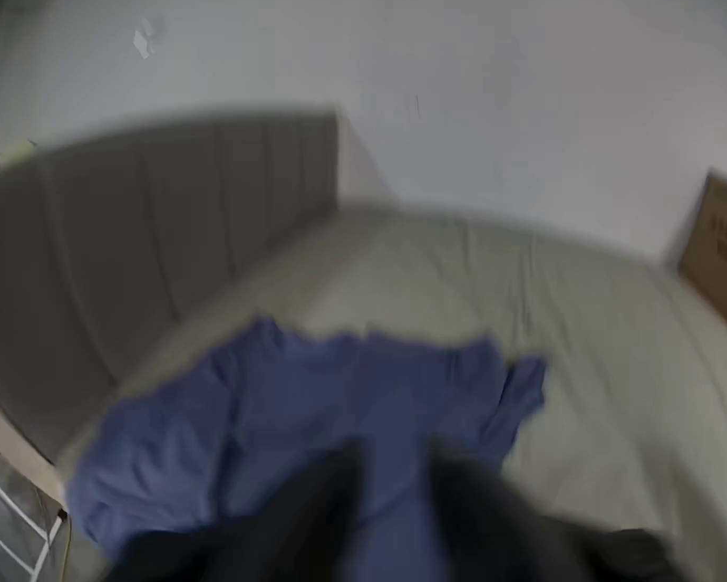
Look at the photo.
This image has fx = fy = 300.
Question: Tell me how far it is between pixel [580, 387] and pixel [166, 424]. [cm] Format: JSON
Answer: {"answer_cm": 51.6}

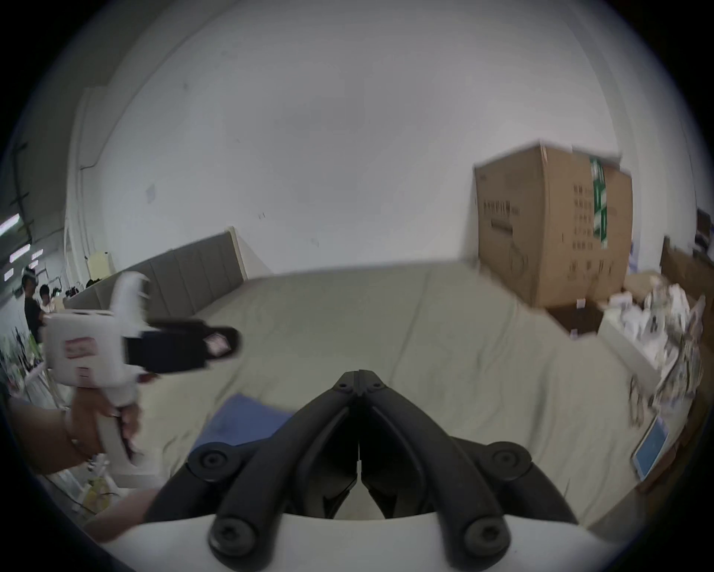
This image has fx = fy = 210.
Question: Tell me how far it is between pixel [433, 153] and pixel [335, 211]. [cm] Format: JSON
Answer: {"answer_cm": 61.9}

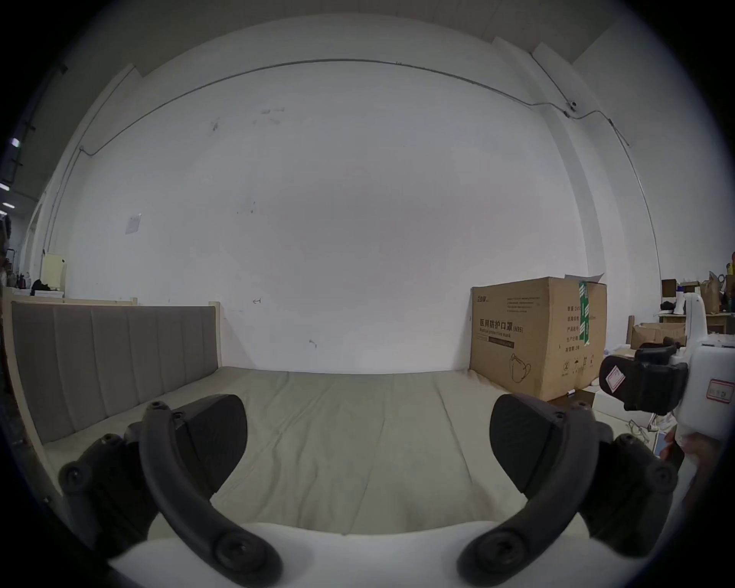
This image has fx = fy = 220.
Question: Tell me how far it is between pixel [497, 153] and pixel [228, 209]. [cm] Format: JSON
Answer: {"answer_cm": 203.6}

